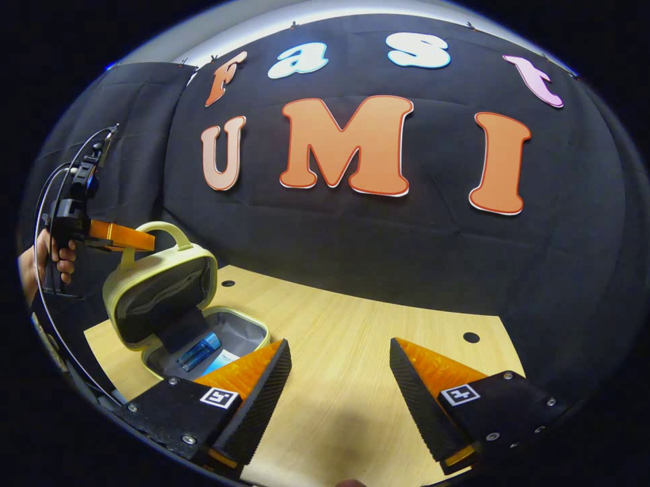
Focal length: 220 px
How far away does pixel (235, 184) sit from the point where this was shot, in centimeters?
I'd estimate 69.7 centimeters.

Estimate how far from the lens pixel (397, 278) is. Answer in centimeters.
About 60.6 centimeters from the camera.

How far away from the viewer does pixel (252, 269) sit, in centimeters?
It's roughly 83.9 centimeters from the lens.

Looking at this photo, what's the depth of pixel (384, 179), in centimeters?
About 49.8 centimeters from the camera.

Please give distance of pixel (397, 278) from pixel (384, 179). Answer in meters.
0.320 meters or so.

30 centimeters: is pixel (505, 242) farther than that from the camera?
yep

